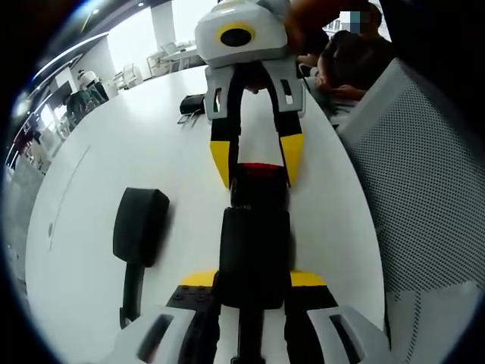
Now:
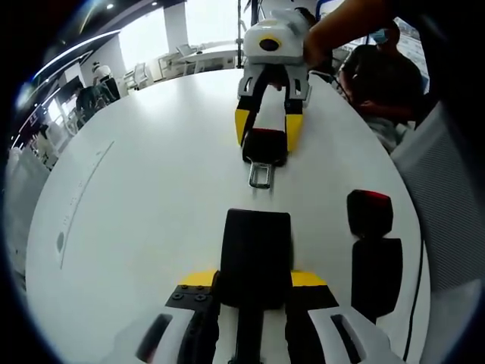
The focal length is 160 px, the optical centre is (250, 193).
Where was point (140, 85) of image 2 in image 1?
[129, 85]
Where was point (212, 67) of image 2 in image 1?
[196, 63]
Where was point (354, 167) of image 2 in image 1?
[270, 141]
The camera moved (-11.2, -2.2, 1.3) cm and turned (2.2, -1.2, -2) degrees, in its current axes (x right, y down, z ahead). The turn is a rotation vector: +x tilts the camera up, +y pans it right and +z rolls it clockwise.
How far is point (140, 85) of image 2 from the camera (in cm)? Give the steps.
Match in image 1: (129, 85)
Lens distortion: too large to triangulate
Depth ≈ 226.3 cm
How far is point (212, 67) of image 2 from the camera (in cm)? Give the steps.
Match in image 1: (196, 63)
Lens distortion: too large to triangulate
Depth ≈ 170.7 cm
